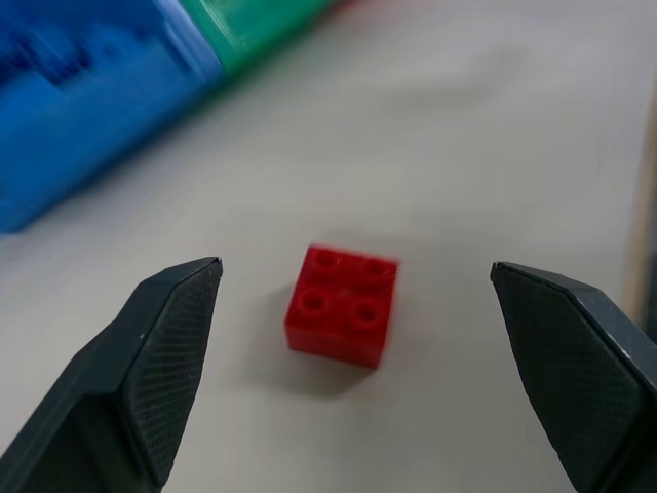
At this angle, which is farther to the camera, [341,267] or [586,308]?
[341,267]

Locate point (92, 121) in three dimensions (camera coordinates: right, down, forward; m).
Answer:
(-0.090, -0.049, 0.154)

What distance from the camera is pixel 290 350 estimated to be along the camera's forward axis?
0.14m

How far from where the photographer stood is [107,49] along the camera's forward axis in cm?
17.0

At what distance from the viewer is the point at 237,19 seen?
193 mm

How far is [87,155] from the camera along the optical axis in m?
0.15

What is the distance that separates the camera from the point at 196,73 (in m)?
0.18

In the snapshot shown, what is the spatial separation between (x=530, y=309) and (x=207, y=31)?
0.577ft

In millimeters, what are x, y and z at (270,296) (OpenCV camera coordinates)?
(-20, 17, 146)

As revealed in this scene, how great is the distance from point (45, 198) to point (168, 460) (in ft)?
0.40

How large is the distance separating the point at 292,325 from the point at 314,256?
2.4cm

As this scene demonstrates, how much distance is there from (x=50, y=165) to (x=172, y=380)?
0.385 ft

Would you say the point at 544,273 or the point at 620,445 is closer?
the point at 620,445

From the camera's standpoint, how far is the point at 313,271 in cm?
13.0

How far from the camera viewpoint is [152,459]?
64 millimetres

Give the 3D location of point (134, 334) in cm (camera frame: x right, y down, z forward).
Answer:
(-3.0, 1.4, 6.4)

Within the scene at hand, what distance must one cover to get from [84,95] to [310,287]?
11.4cm

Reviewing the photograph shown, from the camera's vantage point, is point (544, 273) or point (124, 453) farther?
point (544, 273)

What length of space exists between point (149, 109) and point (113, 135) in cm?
1.9

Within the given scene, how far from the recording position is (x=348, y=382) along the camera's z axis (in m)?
0.13

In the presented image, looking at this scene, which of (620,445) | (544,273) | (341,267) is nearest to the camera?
(620,445)

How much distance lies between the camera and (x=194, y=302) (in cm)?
8.4

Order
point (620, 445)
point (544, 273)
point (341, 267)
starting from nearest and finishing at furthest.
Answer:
point (620, 445) < point (544, 273) < point (341, 267)
